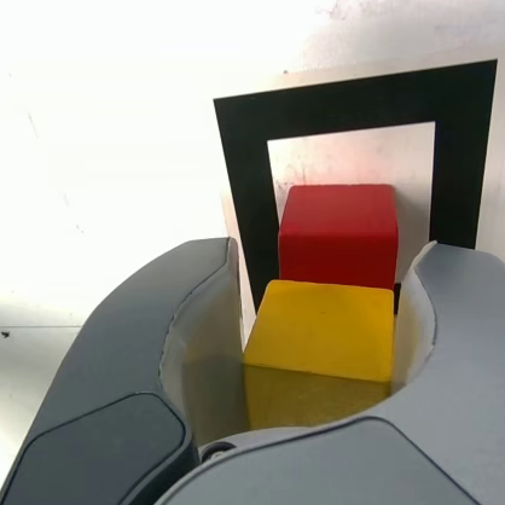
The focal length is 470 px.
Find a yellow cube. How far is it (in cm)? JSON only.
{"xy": [324, 330], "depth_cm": 12.8}
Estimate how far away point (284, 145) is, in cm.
18.3
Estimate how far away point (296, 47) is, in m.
0.16
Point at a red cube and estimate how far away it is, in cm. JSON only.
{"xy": [337, 232], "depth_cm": 15.9}
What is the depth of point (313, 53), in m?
0.16
